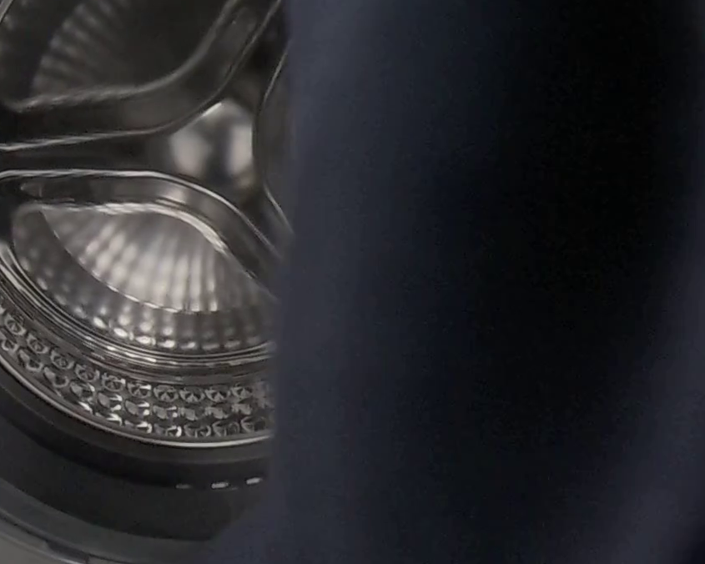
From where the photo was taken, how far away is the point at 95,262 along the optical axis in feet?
1.344

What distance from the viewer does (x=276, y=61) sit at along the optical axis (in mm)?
376

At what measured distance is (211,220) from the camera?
1.401 ft

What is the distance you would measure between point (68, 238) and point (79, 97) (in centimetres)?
12.9

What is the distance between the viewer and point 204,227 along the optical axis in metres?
0.429

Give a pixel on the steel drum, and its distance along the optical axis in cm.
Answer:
(109, 215), 39.7 cm

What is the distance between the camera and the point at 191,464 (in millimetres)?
248

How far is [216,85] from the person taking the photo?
36.4 centimetres

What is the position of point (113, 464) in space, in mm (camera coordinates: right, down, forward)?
(-129, 99, 224)

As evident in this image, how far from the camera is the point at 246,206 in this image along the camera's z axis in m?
0.429

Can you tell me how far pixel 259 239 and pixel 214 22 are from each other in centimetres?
21.1

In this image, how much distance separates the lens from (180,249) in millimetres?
433

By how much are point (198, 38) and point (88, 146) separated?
0.137m

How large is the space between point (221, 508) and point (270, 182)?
0.289 metres

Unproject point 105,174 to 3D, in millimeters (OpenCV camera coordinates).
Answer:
(-230, -87, 377)

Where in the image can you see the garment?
(697, 215)
